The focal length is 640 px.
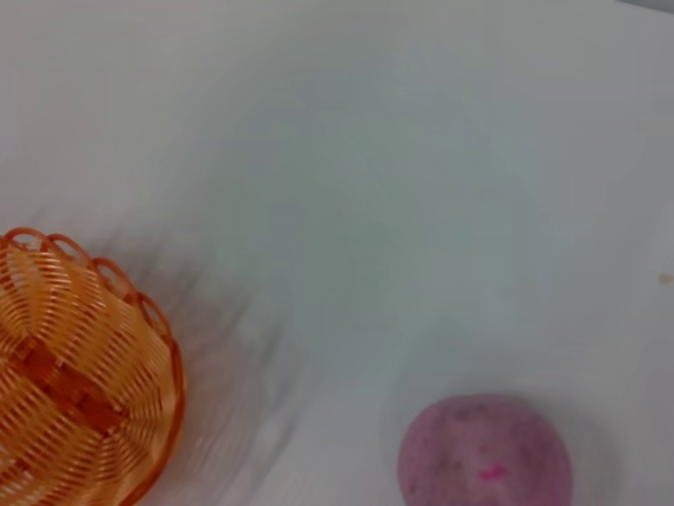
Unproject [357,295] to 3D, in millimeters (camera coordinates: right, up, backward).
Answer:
(7, -21, -319)

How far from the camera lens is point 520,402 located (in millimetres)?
282

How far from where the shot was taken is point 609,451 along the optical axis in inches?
10.50

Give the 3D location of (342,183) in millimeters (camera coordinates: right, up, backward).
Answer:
(-1, 38, -346)

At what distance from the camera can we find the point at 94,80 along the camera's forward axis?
418 millimetres

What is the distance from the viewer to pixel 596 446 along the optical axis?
0.881ft

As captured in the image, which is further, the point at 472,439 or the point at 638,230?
the point at 638,230

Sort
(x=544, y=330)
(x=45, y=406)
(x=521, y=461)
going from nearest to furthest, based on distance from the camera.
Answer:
1. (x=521, y=461)
2. (x=544, y=330)
3. (x=45, y=406)

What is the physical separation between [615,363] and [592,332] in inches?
0.63

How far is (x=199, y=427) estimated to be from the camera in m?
0.310

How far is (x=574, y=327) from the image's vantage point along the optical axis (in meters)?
0.289

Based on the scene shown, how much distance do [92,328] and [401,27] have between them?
24.3cm

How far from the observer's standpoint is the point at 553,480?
0.247m

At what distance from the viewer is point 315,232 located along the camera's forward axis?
338mm

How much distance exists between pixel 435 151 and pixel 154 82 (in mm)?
188

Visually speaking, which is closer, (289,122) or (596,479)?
(596,479)

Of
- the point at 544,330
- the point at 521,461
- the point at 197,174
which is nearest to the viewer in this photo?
the point at 521,461

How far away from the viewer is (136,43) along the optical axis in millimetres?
423

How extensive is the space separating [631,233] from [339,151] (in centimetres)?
15.5

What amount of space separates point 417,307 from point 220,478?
0.400 feet

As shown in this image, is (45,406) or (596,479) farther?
(45,406)

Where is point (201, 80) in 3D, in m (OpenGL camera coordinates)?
(-0.088, 0.108, -0.398)

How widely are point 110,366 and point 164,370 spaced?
4.3cm
